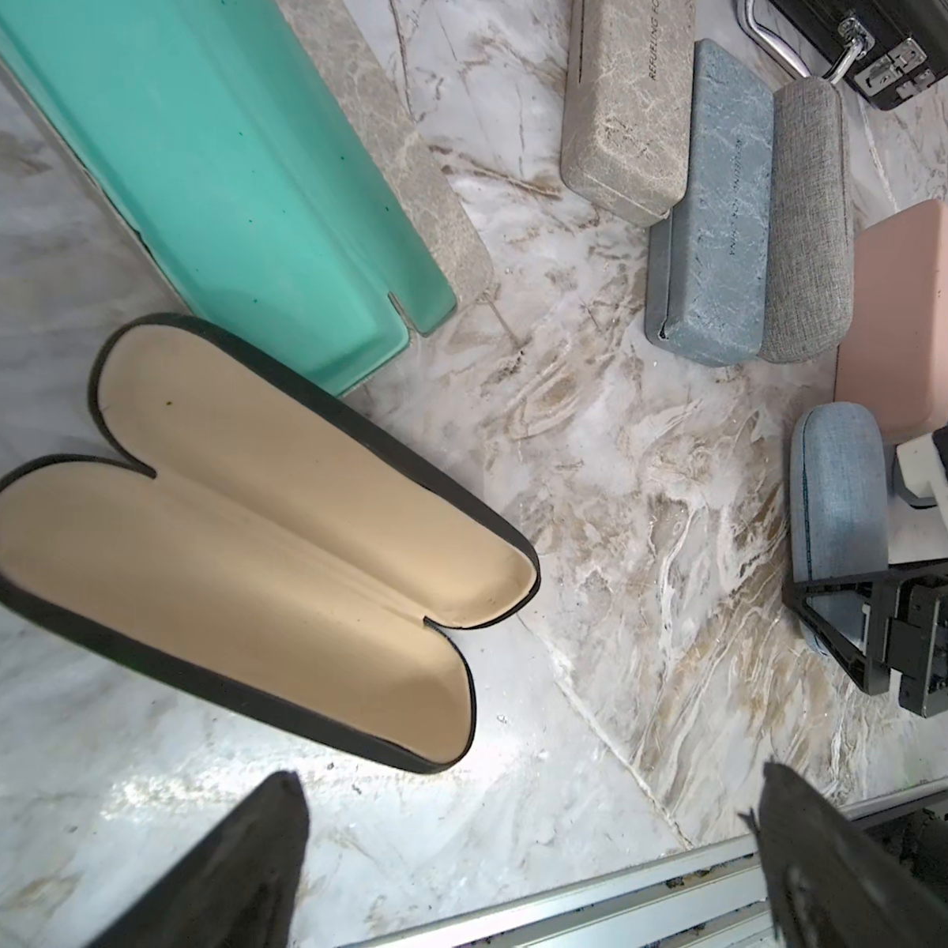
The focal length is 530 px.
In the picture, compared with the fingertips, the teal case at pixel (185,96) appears higher.
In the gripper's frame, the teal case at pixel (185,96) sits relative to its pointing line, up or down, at 12 cm up.
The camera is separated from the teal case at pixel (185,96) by 19 cm.
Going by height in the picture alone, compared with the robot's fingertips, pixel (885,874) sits lower.
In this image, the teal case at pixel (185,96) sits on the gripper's left.
